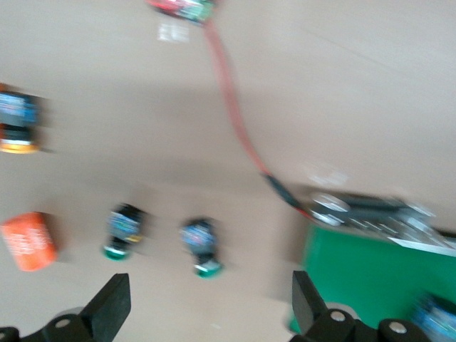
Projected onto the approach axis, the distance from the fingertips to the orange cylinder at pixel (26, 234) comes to 24.1 centimetres.
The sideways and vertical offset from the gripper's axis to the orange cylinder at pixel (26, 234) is 29.6 centimetres to the left and 5.0 centimetres down.
